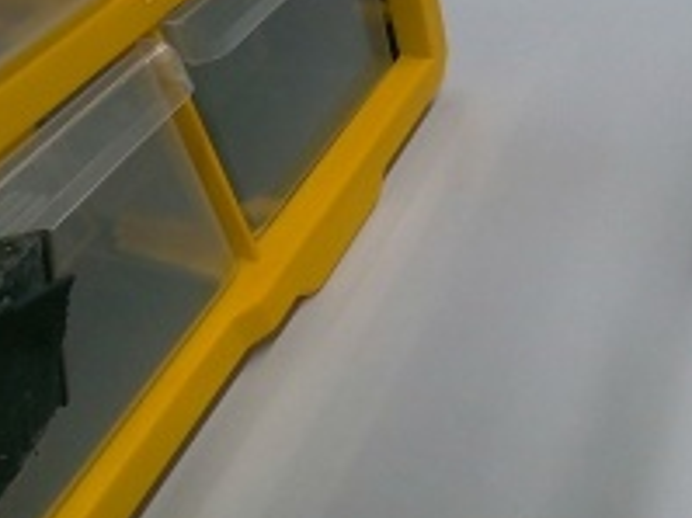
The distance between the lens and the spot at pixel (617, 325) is 8.8 in.
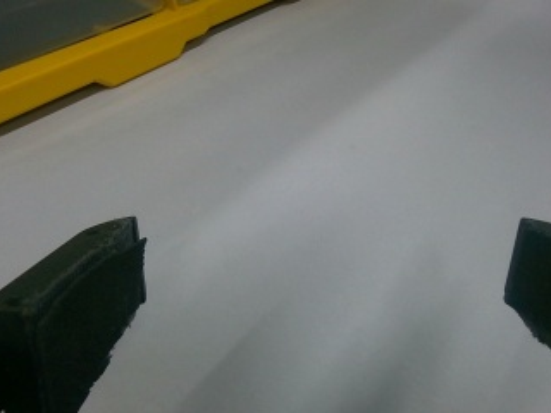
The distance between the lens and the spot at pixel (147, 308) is 5.5 in.
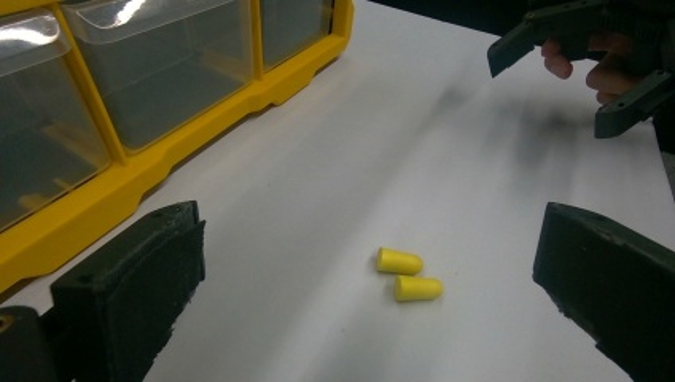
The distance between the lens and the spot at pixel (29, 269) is 6.3 in.
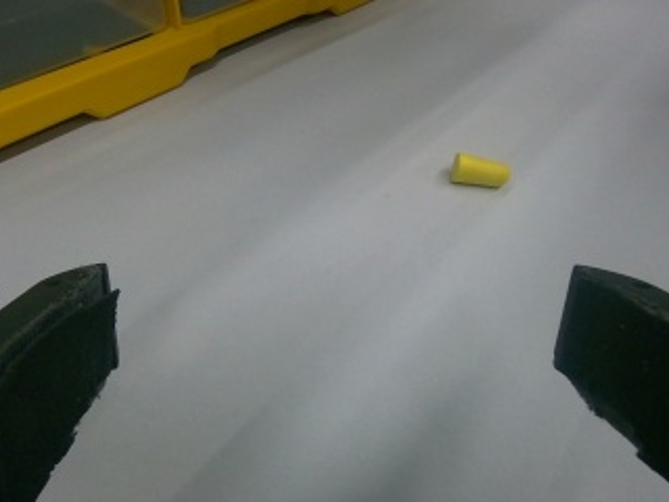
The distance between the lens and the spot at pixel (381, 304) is 6.6 in.
